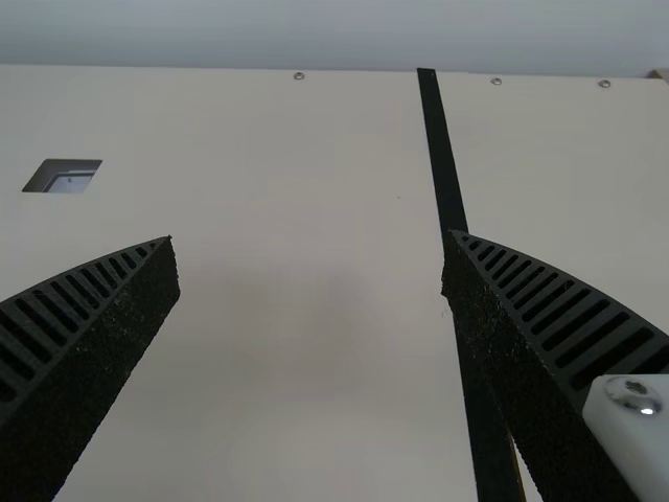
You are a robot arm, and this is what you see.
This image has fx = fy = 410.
Please report the distance between the lens and the black strip near (445, 168). (in inches)
16.8 inches
Camera-to-surface at (179, 334) range? (in inches)
12.1 inches
How much distance separates the camera from the surface at (75, 73)? (in inches)
21.1 inches
Give the depth of the surface at (400, 340) relative to the camera. (in inches)
12.1 inches
How much distance separates the camera from the surface at (607, 96)? (in inches)
20.3 inches
Which one's nearer, the surface at (410, 114) or the surface at (64, 30)?
The surface at (410, 114)
Judging from the image, how far is the black strip near (445, 168) from the surface at (400, 340)? (in inches)
8.0 inches
Can you tell how far the surface at (139, 85) is from the camera? (in inches)
20.4 inches
